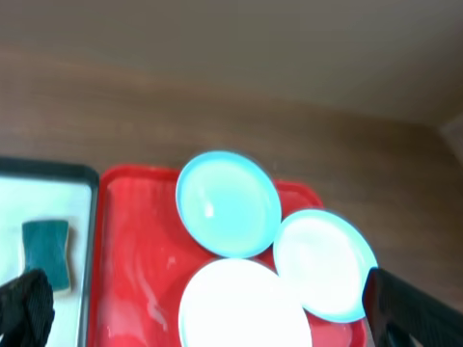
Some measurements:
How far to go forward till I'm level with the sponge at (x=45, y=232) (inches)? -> 9.5 in.
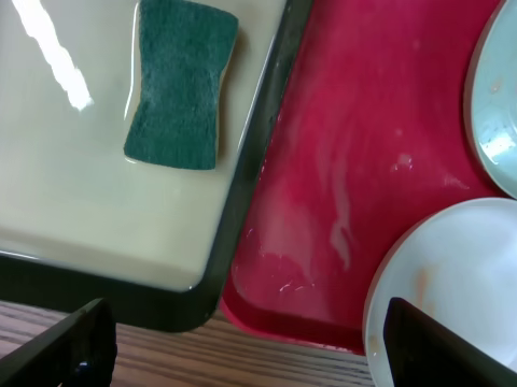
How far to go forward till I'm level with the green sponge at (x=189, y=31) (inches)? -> 5.3 in.
